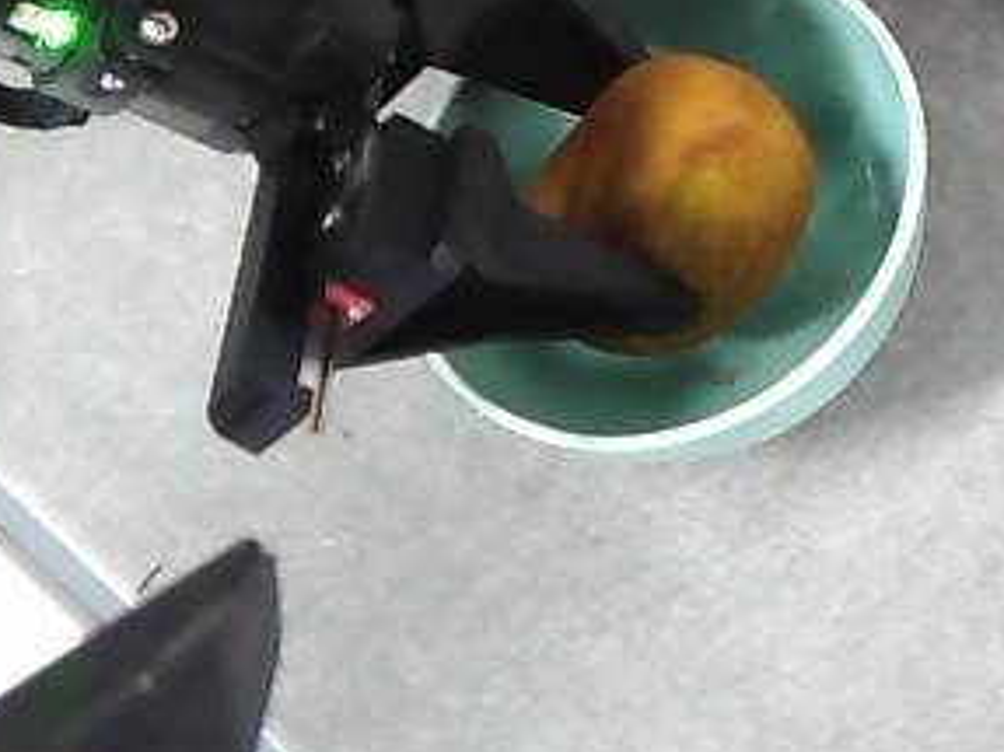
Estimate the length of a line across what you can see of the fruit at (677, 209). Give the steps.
Real span ≈ 5.3 cm
Opposite edges: (584, 116), (765, 296)
Span in the image = √((765 - 584)² + (296 - 116)²) = 255 px
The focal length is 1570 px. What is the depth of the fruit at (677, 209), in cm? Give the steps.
Depth = focal length · real span / span in the image = 1570 · 5.3 / 255 = 32.6 cm
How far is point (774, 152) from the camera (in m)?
0.32
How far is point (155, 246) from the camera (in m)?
0.44
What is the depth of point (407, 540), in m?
0.38
